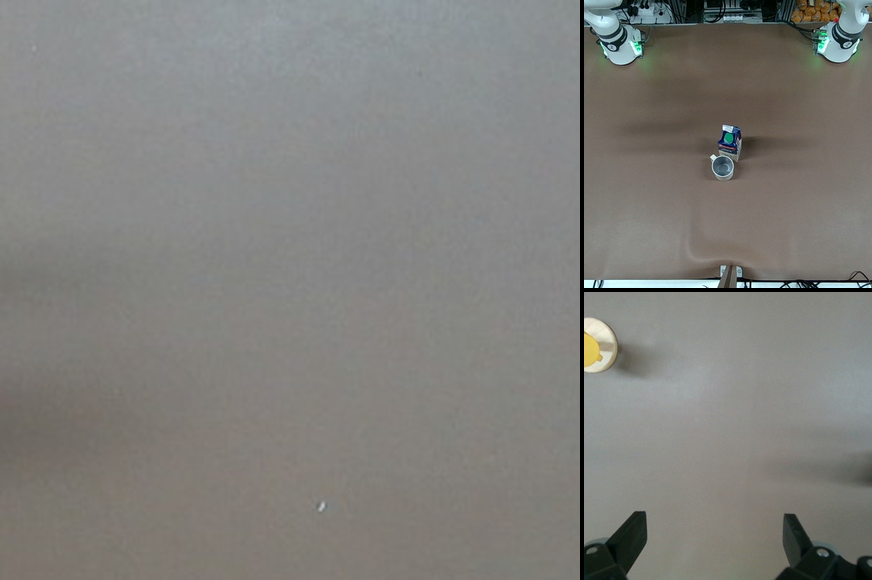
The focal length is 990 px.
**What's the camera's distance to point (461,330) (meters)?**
Around 0.646 m.

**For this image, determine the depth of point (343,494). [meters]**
It's about 0.656 m away.

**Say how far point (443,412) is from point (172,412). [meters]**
Roughly 0.173 m in a straight line.

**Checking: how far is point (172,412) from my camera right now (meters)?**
Around 0.629 m.

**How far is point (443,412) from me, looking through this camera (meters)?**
The depth is 0.655 m.

